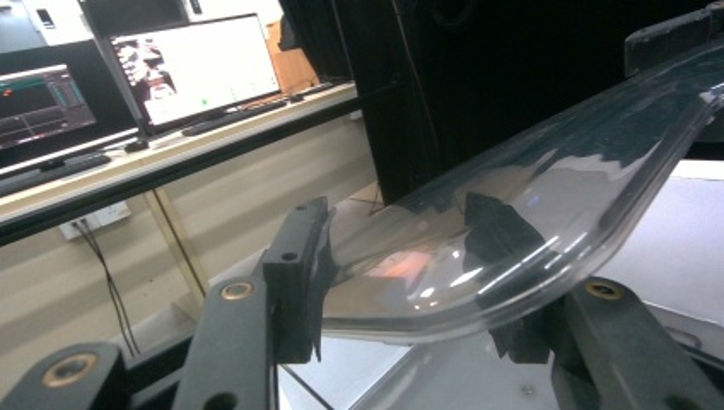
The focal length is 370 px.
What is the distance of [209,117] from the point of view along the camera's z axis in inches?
61.66

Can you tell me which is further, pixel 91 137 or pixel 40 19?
pixel 40 19

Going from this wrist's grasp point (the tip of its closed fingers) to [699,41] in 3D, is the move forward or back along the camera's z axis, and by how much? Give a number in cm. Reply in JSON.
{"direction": "forward", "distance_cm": 9.5}

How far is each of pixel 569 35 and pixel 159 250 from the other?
1.455m

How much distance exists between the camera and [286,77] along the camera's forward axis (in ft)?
6.180

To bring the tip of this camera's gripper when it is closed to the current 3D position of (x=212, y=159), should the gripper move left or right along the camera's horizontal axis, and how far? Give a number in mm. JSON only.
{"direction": "left", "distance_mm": 396}

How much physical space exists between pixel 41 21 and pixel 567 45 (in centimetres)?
417.4

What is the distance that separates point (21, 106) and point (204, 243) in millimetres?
725

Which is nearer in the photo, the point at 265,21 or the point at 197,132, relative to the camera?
the point at 197,132

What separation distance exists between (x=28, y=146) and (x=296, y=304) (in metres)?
1.617

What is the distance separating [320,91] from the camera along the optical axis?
1809 millimetres

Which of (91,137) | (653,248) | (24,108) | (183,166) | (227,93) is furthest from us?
(227,93)

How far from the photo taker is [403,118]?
4.695 feet

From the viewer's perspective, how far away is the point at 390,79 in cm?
135.4

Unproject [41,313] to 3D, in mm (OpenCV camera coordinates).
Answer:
(-900, 303, 1031)

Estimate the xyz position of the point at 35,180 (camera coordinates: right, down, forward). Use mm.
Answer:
(-1056, -82, 1185)

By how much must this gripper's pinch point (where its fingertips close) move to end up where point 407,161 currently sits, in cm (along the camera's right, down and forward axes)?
(17.0, -18.6, 138.9)

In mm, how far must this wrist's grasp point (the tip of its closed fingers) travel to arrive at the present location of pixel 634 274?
273

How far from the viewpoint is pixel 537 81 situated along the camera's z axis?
1.217 meters

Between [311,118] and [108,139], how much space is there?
0.817 m

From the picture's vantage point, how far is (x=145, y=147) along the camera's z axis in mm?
1342

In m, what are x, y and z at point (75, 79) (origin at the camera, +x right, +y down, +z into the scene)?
(-0.999, -0.439, 1.280)

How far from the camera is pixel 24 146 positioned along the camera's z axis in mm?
1228

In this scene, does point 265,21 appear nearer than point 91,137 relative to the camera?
No

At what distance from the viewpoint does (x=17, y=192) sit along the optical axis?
1.103 m

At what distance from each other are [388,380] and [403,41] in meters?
1.263

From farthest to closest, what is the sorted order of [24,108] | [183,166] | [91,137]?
[91,137], [24,108], [183,166]
